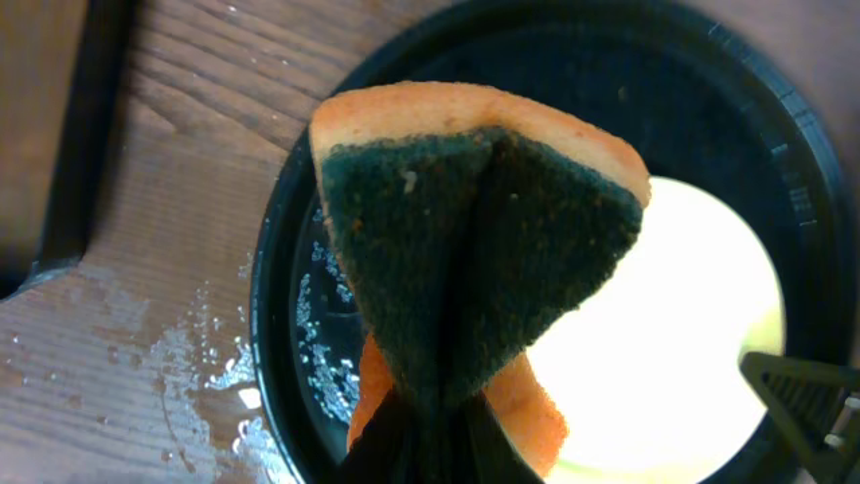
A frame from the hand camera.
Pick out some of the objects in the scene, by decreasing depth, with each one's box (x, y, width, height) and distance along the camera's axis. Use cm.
black round tray: [251, 0, 606, 483]; 26.3 cm
dark rectangular tray: [0, 0, 136, 301]; 20.3 cm

